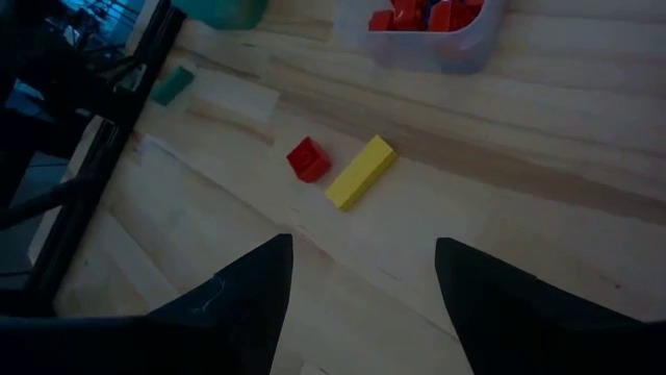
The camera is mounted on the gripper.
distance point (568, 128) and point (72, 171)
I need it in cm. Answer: distance from point (568, 128) to point (72, 171) is roughly 78.4 cm
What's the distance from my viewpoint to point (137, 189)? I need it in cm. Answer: The camera sees point (137, 189) at a depth of 52.2 cm.
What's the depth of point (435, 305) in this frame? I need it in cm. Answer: The estimated depth of point (435, 305) from the camera is 25.8 cm.
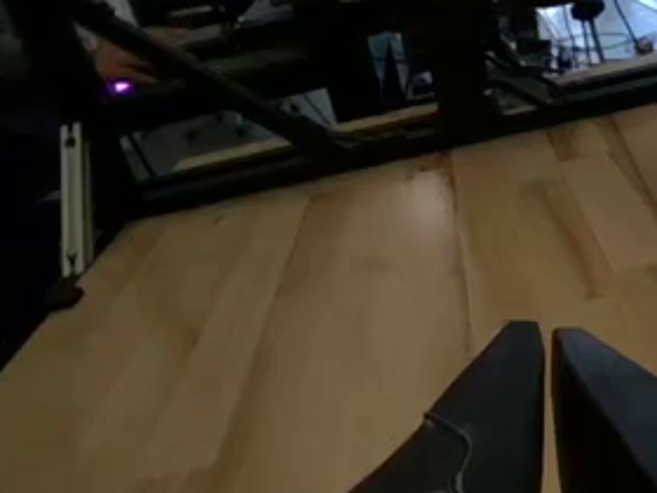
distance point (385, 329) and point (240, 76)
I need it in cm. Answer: distance from point (385, 329) to point (240, 76) is roughly 76.1 cm
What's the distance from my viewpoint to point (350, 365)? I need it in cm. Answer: The camera sees point (350, 365) at a depth of 45.6 cm.
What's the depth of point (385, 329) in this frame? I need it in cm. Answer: The estimated depth of point (385, 329) from the camera is 47.9 cm.
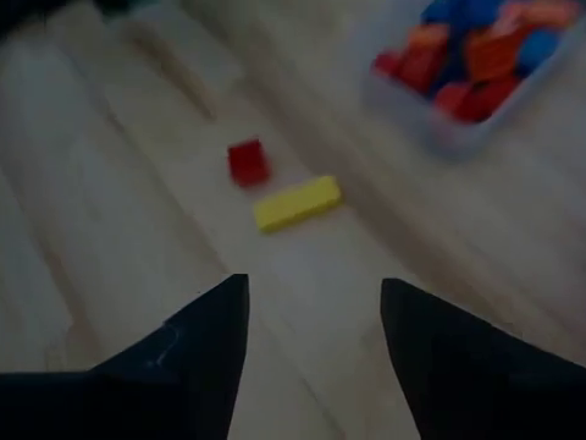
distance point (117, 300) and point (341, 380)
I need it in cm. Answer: distance from point (117, 300) to point (341, 380) is roughly 20.5 cm
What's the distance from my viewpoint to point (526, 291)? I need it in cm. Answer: The camera sees point (526, 291) at a depth of 28.6 cm.
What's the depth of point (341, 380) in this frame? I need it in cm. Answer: The estimated depth of point (341, 380) from the camera is 29.0 cm.
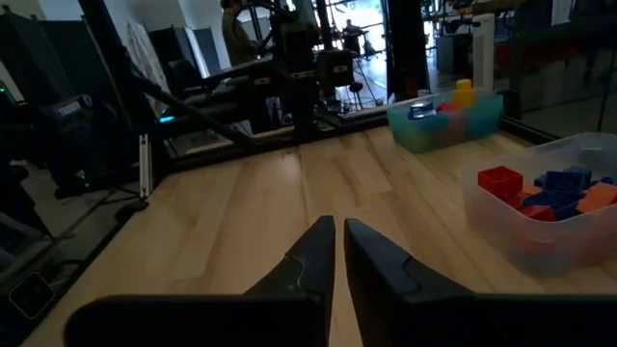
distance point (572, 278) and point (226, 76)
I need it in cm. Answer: distance from point (572, 278) to point (226, 76) is roughly 117.9 cm
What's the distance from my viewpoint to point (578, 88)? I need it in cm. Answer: The camera sees point (578, 88) at a depth of 312.0 cm.
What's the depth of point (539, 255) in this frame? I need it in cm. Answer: The estimated depth of point (539, 255) from the camera is 27.1 cm.
